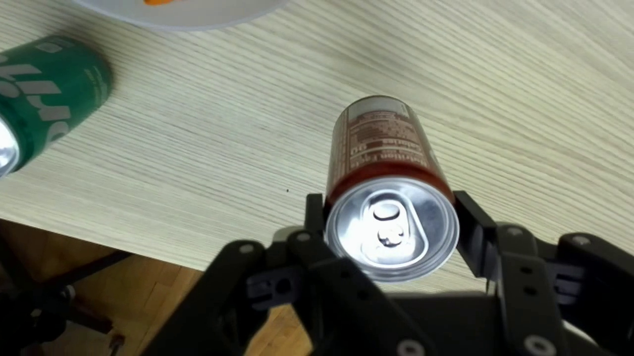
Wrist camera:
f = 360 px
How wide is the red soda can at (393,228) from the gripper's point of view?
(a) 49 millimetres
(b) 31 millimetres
(a)

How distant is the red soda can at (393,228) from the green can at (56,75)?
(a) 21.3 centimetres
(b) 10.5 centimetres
(a)

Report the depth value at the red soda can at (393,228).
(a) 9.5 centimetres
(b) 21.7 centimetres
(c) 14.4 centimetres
(c)

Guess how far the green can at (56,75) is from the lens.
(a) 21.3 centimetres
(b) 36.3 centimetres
(a)

